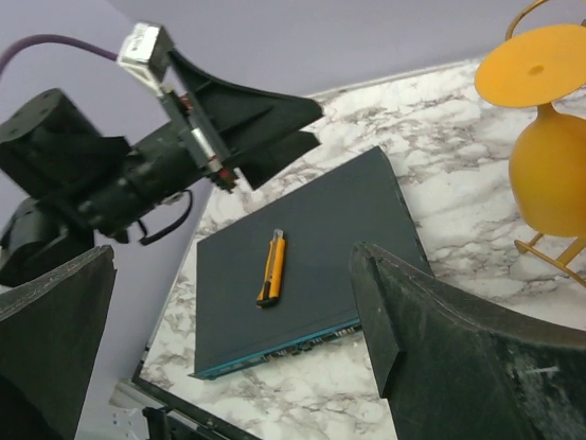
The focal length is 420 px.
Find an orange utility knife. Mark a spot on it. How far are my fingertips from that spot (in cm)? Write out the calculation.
Where the fingertips would meet: at (233, 254), depth: about 14.9 cm
Orange utility knife: at (269, 297), depth: about 70.2 cm
Forward = object depth - fingertip depth = 70.2 - 14.9 = 55.3 cm
Right of the fingertips: about 3.9 cm
Down from the fingertips: about 14.4 cm
Straight-line distance = sqrt(forward^2 + right^2 + down^2) = sqrt(55.3^2 + 3.9^2 + 14.4^2) = 57.3 cm
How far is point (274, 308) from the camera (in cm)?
70.3
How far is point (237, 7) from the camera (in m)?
0.84
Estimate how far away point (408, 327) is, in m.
0.10
